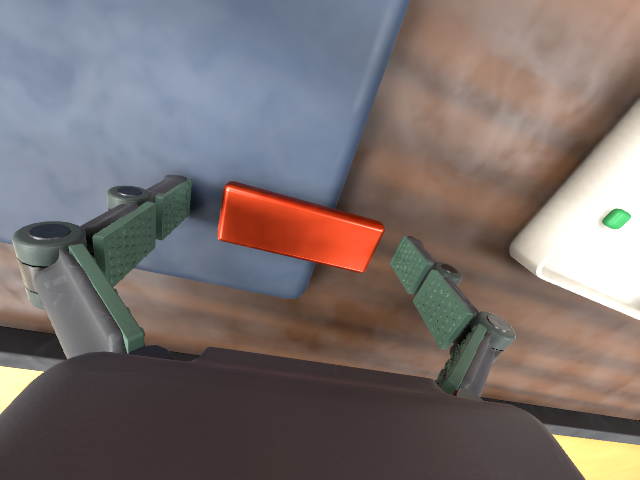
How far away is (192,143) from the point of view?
14.1 cm

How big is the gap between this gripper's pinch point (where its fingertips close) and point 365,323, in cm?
13.6

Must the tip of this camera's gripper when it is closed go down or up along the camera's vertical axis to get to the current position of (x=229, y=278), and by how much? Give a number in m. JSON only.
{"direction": "down", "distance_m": 0.037}

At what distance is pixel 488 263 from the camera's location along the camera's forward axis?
22.6 cm

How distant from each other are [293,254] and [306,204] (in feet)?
0.111

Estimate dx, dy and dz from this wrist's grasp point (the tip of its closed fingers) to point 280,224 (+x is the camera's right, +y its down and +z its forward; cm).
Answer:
(-1.2, 0.0, -1.6)

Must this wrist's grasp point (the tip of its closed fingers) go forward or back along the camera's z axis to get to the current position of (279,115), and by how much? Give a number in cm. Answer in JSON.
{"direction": "back", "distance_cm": 3.3}

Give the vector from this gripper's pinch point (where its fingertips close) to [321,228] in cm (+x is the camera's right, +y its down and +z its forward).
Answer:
(1.3, 0.3, -1.3)

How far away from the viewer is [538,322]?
0.266m

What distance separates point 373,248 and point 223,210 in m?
0.094

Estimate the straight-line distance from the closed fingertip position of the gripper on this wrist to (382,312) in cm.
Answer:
13.2

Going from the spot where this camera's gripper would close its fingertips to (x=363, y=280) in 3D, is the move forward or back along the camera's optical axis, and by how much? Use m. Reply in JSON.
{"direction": "forward", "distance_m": 0.058}

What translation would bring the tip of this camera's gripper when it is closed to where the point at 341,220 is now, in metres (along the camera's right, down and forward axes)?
(0.025, -0.002, -0.014)

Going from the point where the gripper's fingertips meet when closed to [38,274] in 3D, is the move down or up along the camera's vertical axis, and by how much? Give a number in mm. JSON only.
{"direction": "down", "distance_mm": 20}

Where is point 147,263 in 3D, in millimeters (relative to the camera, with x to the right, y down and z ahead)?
(-117, 16, 176)

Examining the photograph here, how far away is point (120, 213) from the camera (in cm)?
10.0

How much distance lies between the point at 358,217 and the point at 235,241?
0.077m

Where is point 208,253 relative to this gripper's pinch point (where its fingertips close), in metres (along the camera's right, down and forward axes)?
(-0.064, 0.019, 0.005)

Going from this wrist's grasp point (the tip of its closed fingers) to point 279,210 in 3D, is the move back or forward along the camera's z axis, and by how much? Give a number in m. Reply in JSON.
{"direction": "back", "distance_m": 0.020}

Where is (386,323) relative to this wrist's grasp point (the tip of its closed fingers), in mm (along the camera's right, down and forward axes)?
(77, 92, 85)
